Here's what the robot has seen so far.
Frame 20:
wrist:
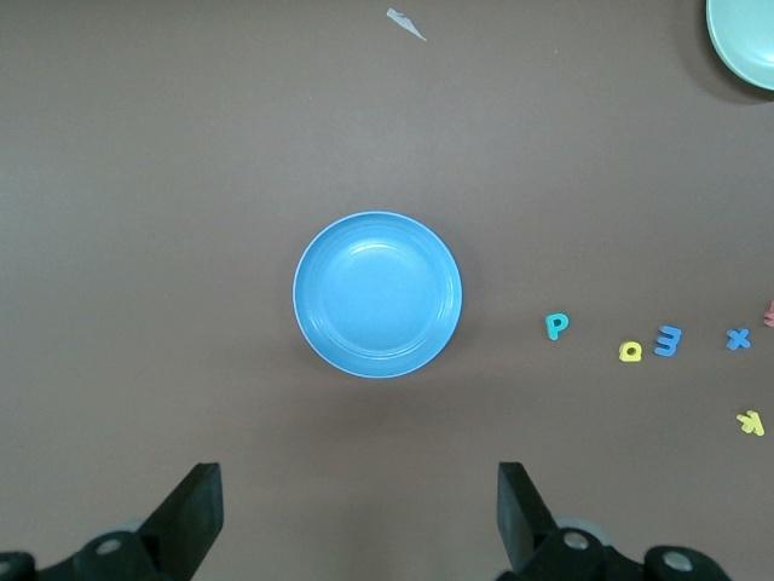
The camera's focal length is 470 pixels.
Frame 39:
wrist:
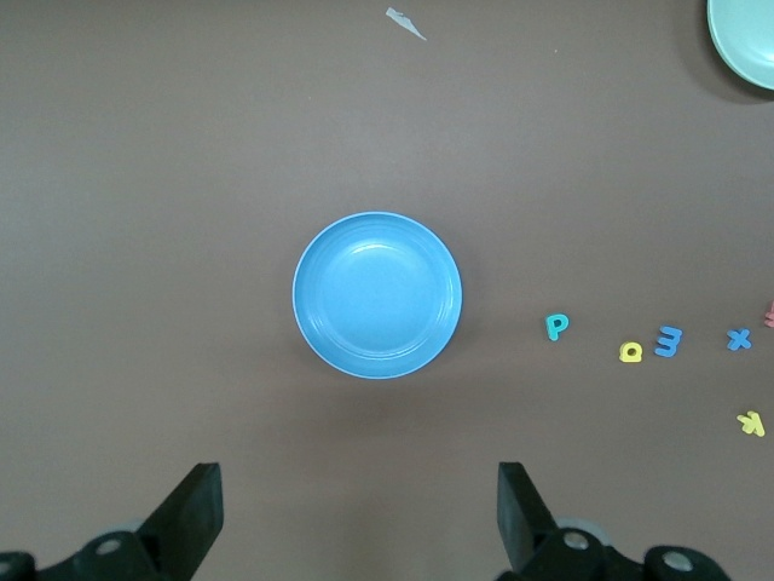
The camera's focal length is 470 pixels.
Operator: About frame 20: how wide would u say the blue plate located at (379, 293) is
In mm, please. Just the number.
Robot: 199
